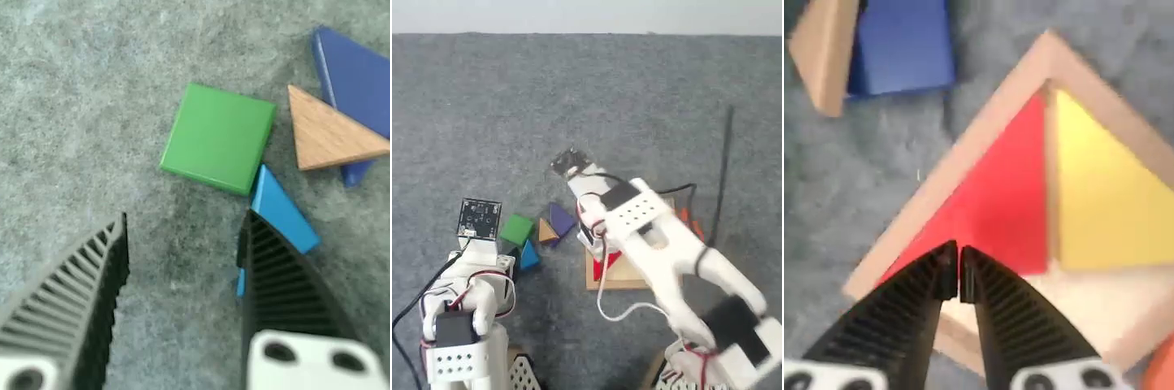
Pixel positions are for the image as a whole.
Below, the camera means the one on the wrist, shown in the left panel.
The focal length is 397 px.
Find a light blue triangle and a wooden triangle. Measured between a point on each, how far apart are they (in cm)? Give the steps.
Light blue triangle: at (280, 218), depth ~ 12.5 cm
Wooden triangle: at (333, 136), depth ~ 12.6 cm
Difference in the image plane ~ 3.1 cm
Depth difference = 12.6 - 12.5 = 0.1 cm
Total distance = sqrt(difference in the image plane**2 + depth difference**2) = sqrt(3.1**2 + 0.1**2) = 3.1 cm
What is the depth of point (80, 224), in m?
0.142
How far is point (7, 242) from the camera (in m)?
0.143
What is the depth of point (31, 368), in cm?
6.9
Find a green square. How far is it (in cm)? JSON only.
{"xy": [218, 136], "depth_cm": 13.6}
